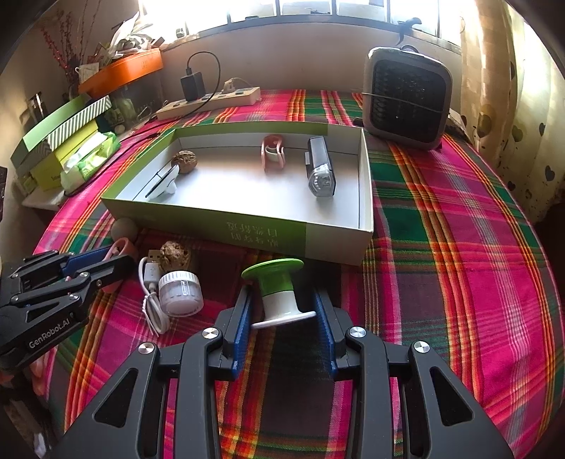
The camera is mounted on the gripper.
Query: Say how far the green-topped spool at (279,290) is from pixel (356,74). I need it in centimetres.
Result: approx 56.0 cm
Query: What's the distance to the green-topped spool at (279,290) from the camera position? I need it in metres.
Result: The depth is 0.107 m.
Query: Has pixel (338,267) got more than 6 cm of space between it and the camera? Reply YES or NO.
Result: YES.
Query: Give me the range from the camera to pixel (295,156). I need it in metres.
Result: 0.224 m.
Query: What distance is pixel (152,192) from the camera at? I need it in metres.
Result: Approximately 0.181 m.
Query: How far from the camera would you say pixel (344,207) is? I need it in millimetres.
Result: The camera is 170 mm from pixel (344,207).
